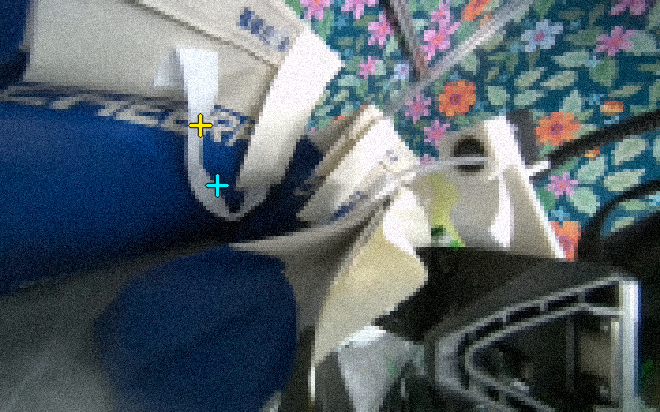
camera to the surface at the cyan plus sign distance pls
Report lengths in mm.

226 mm

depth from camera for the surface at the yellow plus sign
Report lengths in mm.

156 mm

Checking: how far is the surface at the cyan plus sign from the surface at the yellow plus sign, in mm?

79 mm

